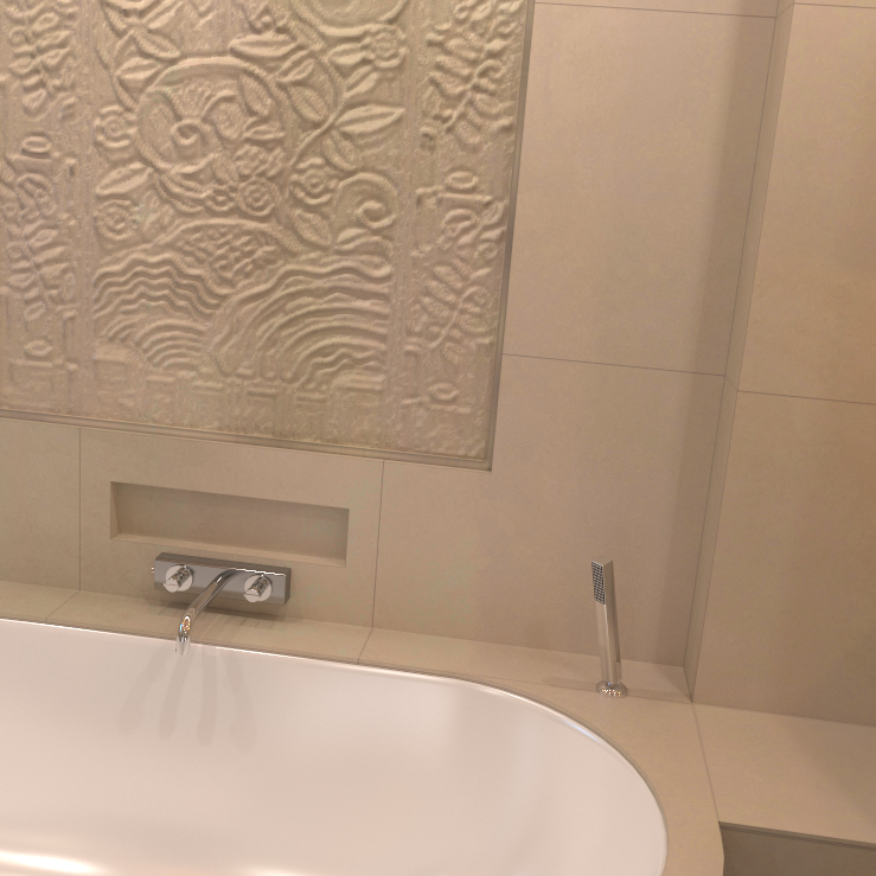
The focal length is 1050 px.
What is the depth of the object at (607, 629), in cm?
194.9
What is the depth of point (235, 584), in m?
2.038
